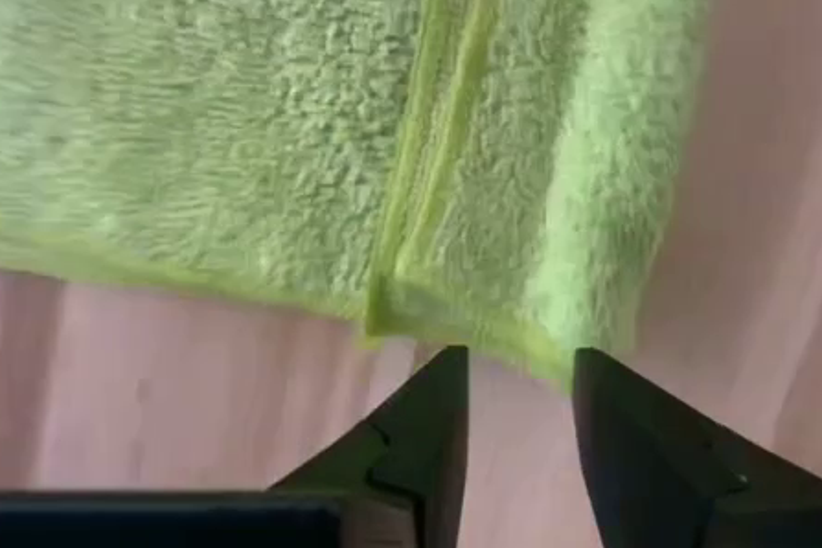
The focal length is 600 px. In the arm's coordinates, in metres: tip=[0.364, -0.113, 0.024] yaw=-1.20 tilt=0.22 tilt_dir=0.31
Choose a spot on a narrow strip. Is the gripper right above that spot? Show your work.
Narrow strip: pixel (528, 142)
Going straight down, the gripper lands at: (522, 347)
Gap right in the image ≈ 0.001 m
Gap up in the image ≈ 0.044 m
Image right, in the arm's axes = (cos(yaw), sin(yaw)) = (cos(-1.20), sin(-1.20)) = (0.362, -0.932)
Image up, in the arm's axes = (-sin(yaw), cos(yaw)) = (0.932, 0.362)
Move = gap right × image right + gap up × image up = 0.001 × (0.362, -0.932) + 0.044 × (0.932, 0.362) = (0.041, 0.015) m
New position = tip + move = (0.364, -0.113) + (0.041, 0.015) = (0.405, -0.098) m
Length of the move = √(0.041² + 0.015²) = 0.044 m
Lined up (within 0.02 m)? 0.044 ≥ 0.02, so no
